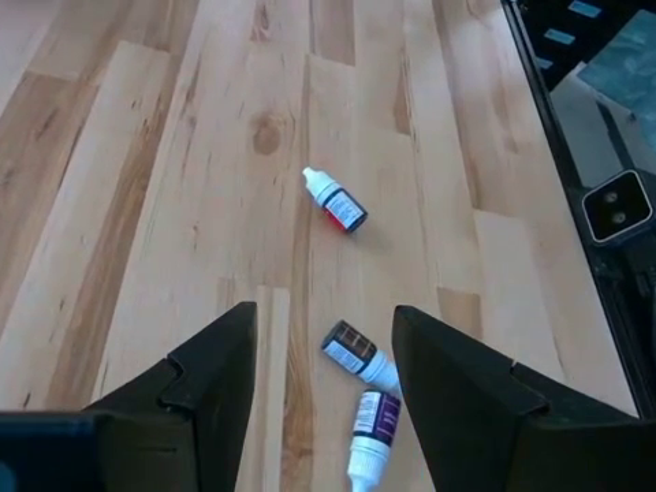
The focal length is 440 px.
distance from camera to pixel x=424, y=74: 40.4 centimeters
pixel x=34, y=332 observed depth: 19.2 centimeters
pixel x=606, y=112 z distance from camera: 248.9 centimeters
closer one (pixel x=443, y=231, pixel x=349, y=287): pixel x=349, y=287
point-to-point distance pixel x=349, y=287–pixel x=299, y=267: 3.2 centimeters
pixel x=118, y=183 depth from viewpoint: 24.4 centimeters
